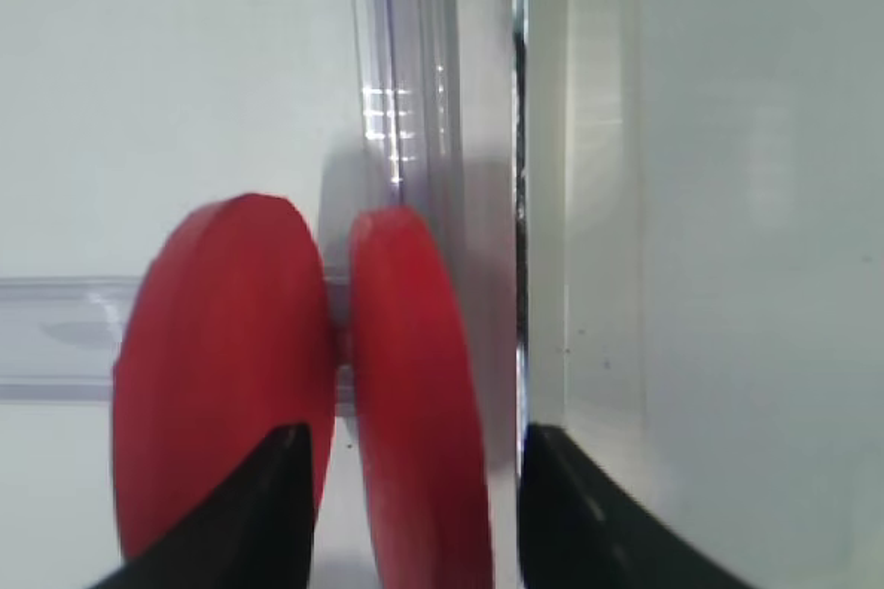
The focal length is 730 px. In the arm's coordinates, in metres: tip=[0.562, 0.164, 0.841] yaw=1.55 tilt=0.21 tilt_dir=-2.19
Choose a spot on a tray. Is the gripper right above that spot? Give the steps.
Tray: pixel (356, 539)
Going straight down, the gripper lands at: (415, 454)
Gap right in the picture: about -0.026 m
Gap up in the picture: about -0.061 m
Picture right, in the arm's axes = (cos(yaw), sin(yaw)) = (cos(1.55), sin(1.55)) = (0.021, 1.000)
Picture up, in the arm's axes = (-sin(yaw), cos(yaw)) = (-1.000, 0.021)
Move = gap right * picture right + gap up * picture up = -0.026 * (0.021, 1.000) + (-0.061) * (-1.000, 0.021) = (0.060, -0.027) m
New position = tip + move = (0.562, 0.164) + (0.060, -0.027) = (0.622, 0.137) m
Distance to move = sqrt(0.060^2 + (-0.027)^2) = 0.066 m
Lined up (within 0.02 m)? 0.066 >= 0.02, so no
